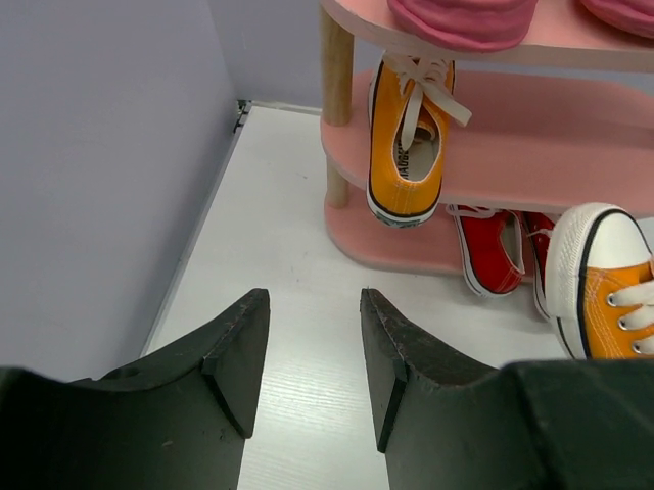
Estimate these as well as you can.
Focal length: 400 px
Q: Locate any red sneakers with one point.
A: (498,250)
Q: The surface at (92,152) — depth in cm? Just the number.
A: 40.6
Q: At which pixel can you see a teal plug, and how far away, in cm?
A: not in the image
